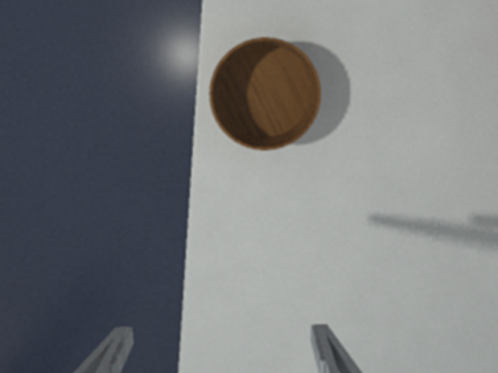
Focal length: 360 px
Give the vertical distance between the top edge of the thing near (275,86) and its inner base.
about 30 mm
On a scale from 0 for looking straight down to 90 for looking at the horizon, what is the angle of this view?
about 20 deg
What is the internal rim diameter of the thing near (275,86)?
about 67 mm
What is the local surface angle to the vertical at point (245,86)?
about 90 deg
